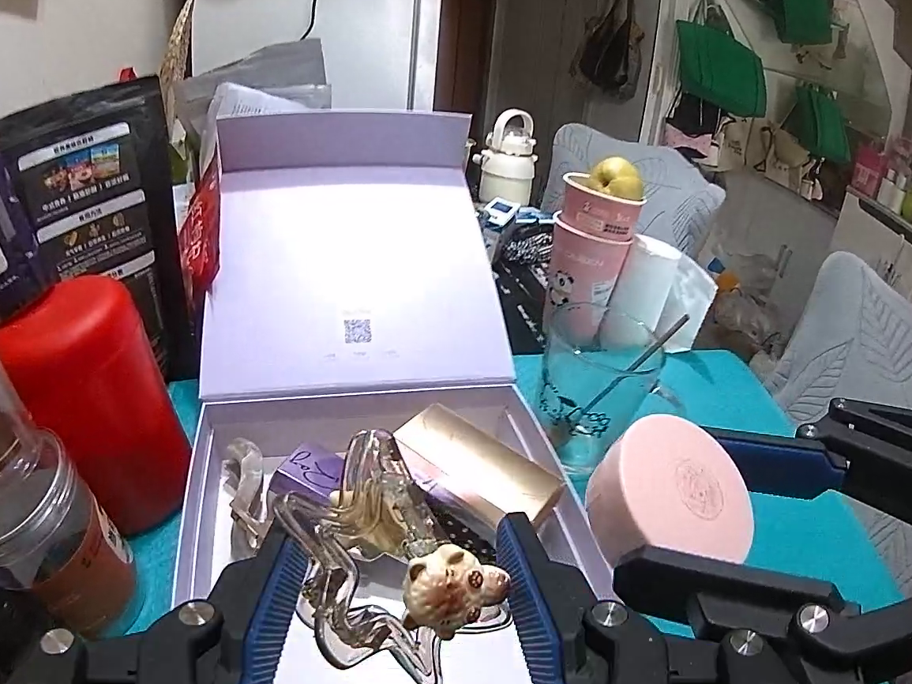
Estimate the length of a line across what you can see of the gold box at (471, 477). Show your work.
Real span ≈ 10.3 cm
Opposite edges: (395, 431), (544, 522)
Span in pixels = √((544 − 395)² + (522 − 431)²) = 175 px
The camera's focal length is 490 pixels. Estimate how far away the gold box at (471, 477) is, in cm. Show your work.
Depth = focal length × real span / span in pixels = 490 × 10.3 / 175 = 28.8 cm
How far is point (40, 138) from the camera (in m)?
0.23
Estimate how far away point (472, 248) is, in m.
0.38
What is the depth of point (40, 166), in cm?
23.3
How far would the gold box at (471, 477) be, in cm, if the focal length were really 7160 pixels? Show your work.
Depth = focal length × real span / span in pixels = 7160 × 10.3 / 175 = 421.4 cm
